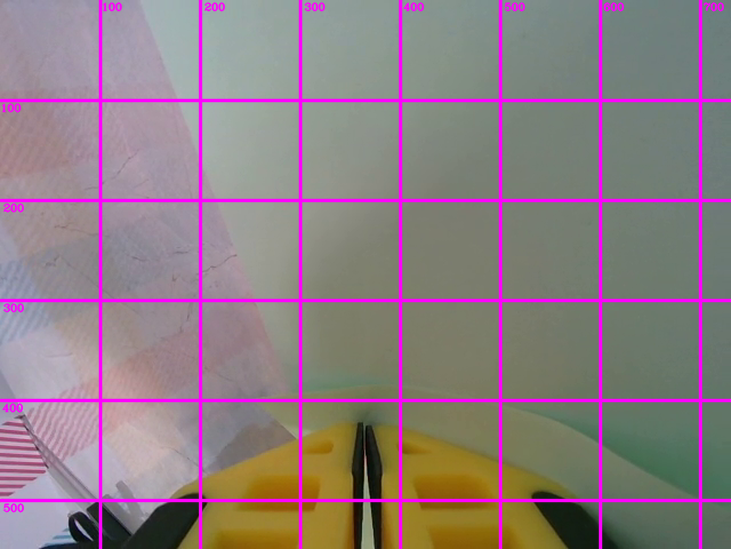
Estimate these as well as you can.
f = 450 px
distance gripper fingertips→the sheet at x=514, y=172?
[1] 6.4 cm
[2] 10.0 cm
1
